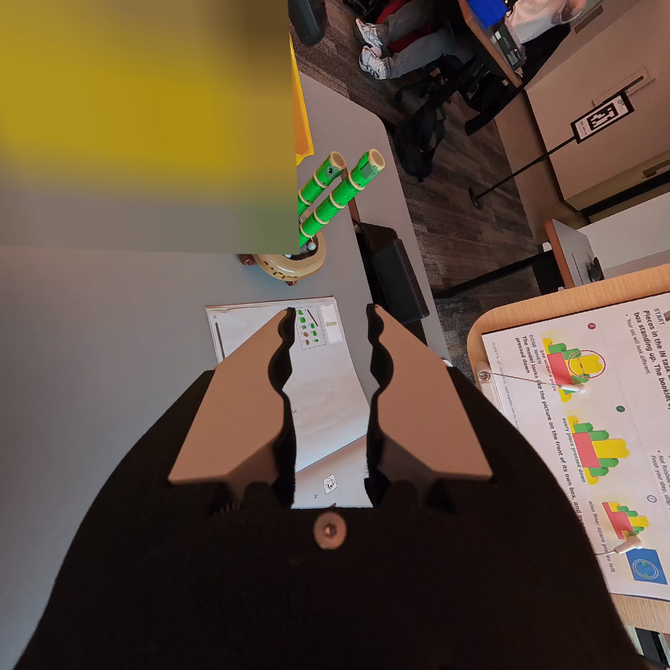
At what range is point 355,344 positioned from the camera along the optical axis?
410mm

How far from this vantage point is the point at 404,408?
0.079 metres

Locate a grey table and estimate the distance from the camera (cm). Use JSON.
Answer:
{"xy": [90, 362], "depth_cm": 22.8}

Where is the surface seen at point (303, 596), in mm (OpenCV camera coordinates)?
(-5, 40, 43)

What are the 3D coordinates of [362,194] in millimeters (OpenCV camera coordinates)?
(50, -253, 507)

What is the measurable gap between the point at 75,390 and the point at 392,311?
39.7 centimetres

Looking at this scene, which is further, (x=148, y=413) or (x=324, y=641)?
(x=148, y=413)

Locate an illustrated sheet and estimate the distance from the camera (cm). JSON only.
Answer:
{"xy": [580, 435], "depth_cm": 29.9}

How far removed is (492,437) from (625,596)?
0.403 meters

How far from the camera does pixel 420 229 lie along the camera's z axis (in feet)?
6.702

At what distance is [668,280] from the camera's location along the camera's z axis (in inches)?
10.57

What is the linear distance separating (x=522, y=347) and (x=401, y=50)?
2.825 metres

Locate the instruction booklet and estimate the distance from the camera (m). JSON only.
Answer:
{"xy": [326, 380], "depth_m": 0.360}

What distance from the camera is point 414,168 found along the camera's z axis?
2.051 metres

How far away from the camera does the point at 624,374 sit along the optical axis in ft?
0.926

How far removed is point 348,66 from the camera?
1.960 m

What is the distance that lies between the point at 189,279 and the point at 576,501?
0.471 meters

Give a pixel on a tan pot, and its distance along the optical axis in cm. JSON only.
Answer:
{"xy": [297, 266], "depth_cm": 31.2}

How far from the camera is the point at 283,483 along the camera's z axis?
0.290 meters

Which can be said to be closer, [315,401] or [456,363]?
[315,401]

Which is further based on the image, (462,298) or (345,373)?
(462,298)
